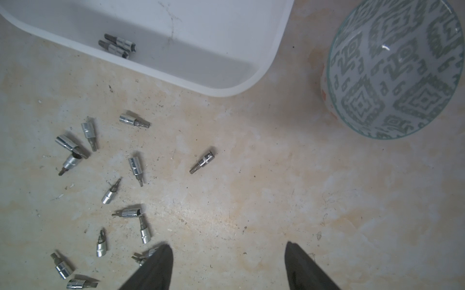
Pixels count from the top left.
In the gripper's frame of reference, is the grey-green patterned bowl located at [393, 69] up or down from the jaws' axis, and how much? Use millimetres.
85mm up

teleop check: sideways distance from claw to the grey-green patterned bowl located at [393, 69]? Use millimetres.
177mm right

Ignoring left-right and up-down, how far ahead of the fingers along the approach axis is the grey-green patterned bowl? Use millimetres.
136mm

